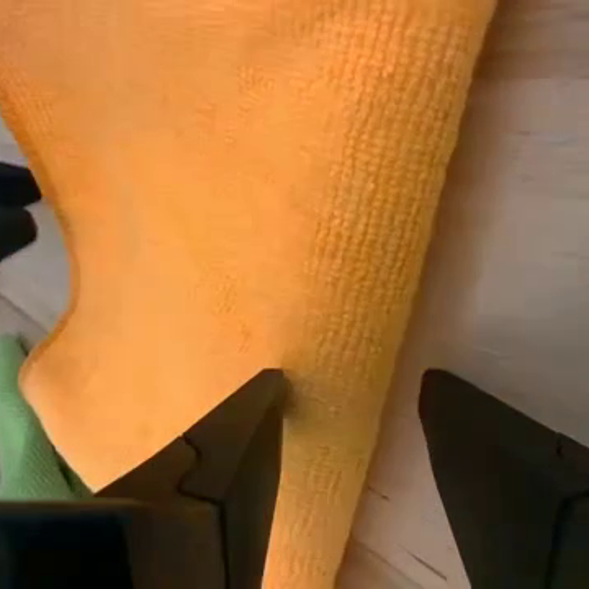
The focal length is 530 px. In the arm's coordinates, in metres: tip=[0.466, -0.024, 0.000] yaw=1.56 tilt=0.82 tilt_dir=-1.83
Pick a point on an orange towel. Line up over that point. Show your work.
Orange towel: pixel (234, 128)
Where the gripper would land: (366, 385)
Offset right in the picture ≈ -0.038 m
Offset up in the picture ≈ 0.055 m
Picture right, in the arm's axes = (cos(yaw), sin(yaw)) = (cos(1.56), sin(1.56)) = (0.011, 1.000)
Picture up, in the arm's axes = (-sin(yaw), cos(yaw)) = (-1.000, 0.011)
Move = offset right × picture right + offset up × picture up = -0.038 × (0.011, 1.000) + 0.055 × (-1.000, 0.011) = (-0.055, -0.037) m
Goal = tip + move = (0.466, -0.024) + (-0.055, -0.037) = (0.411, -0.061) m
Length of the move = √((-0.055)² + (-0.037)²) = 0.066 m
Lined up to begin with (within 0.02 m)? 0.066 ≥ 0.02, so no
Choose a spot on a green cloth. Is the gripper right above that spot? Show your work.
Green cloth: pixel (38, 476)
Where the gripper would land: (366, 385)
Offset right in the picture ≈ -0.196 m
Offset up in the picture ≈ -0.094 m
Picture right, in the arm's axes = (cos(yaw), sin(yaw)) = (cos(1.56), sin(1.56)) = (0.011, 1.000)
Picture up, in the arm's axes = (-sin(yaw), cos(yaw)) = (-1.000, 0.011)
Move = offset right × picture right + offset up × picture up = -0.196 × (0.011, 1.000) + (-0.094) × (-1.000, 0.011) = (0.092, -0.197) m
Goal = tip + move = (0.466, -0.024) + (0.092, -0.197) = (0.558, -0.221) m
Length of the move = √(0.092² + (-0.197)²) = 0.217 m
Lined up (within 0.02 m)? 0.217 ≥ 0.02, so no
